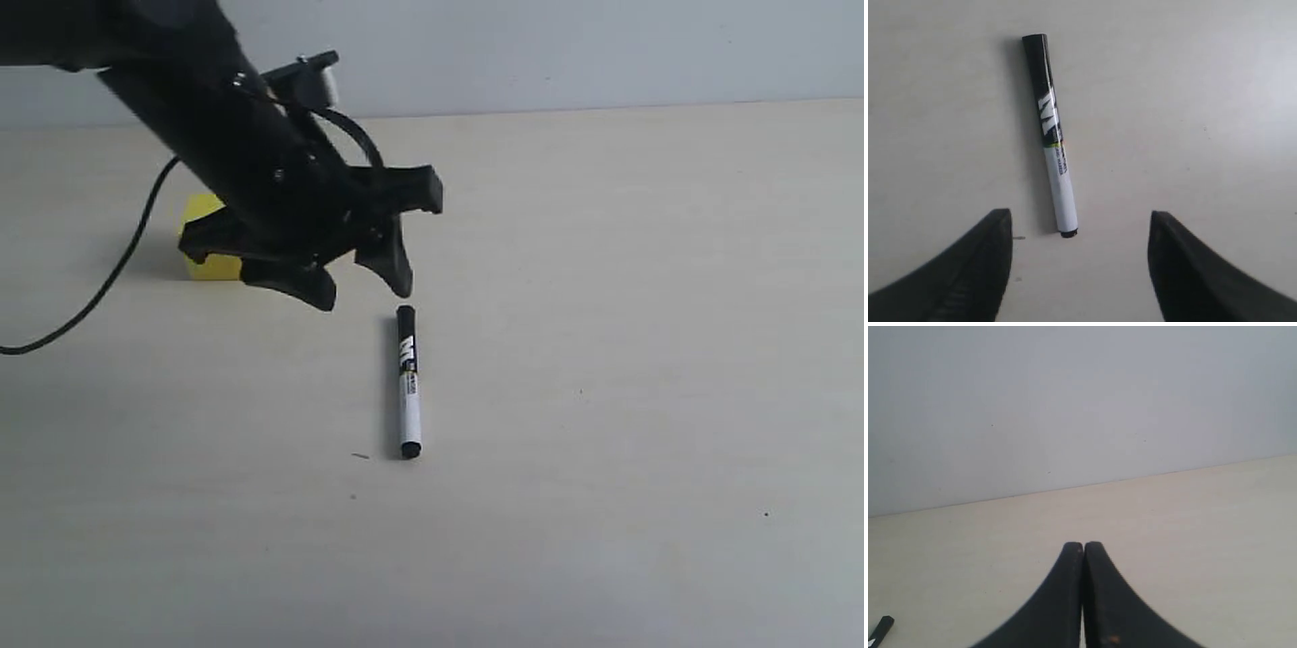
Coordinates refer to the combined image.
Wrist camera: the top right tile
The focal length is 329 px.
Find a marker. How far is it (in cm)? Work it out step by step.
Pixel: (1049, 138)
Opposite edges: (1033, 34), (1071, 236)
Size in pixels = sqrt((1071 - 1033)^2 + (236 - 34)^2) = 206 px
Real size: about 14.5 cm
Distance = focal length * real size / size in pixels = 329 * 14.5 / 206 = 23.2 cm
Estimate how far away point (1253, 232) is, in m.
0.32
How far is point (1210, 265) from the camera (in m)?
0.08
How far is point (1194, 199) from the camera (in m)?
0.29
